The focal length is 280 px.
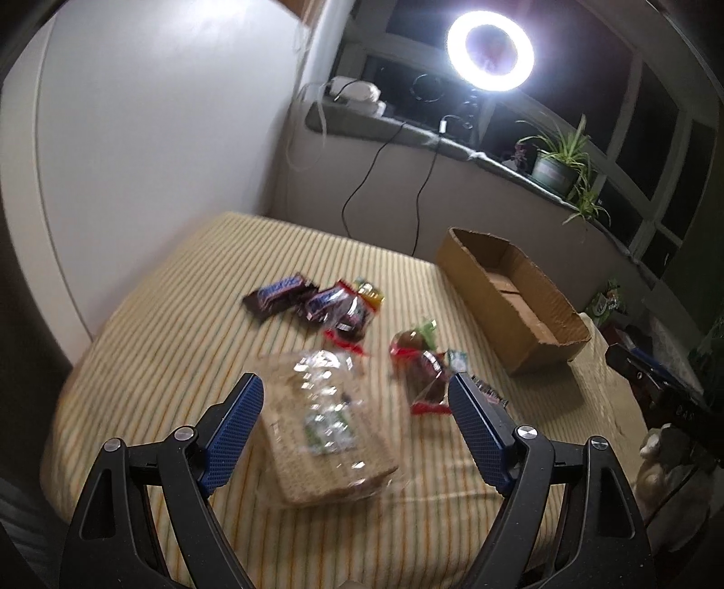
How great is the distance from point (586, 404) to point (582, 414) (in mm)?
31

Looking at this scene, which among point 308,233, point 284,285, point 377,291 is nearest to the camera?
point 284,285

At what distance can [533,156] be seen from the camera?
107.7 centimetres

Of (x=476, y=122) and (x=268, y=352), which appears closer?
(x=268, y=352)

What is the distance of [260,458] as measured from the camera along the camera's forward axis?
16.3 cm

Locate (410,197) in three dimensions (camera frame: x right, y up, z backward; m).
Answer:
(0.135, 0.266, -0.672)

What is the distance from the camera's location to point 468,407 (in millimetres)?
90

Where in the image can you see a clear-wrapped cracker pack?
[324,431]

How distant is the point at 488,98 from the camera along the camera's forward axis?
1.003 meters

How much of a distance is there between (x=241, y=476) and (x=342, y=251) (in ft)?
1.039

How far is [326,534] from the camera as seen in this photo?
133 millimetres

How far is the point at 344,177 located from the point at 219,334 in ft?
1.803

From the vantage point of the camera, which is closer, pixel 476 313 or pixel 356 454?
pixel 356 454

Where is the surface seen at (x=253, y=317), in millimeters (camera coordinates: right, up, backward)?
(-102, -16, -261)

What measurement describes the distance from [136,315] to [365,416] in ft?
0.778

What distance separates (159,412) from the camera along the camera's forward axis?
159 millimetres

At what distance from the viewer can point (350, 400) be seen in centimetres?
18.4

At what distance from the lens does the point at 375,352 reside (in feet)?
0.896
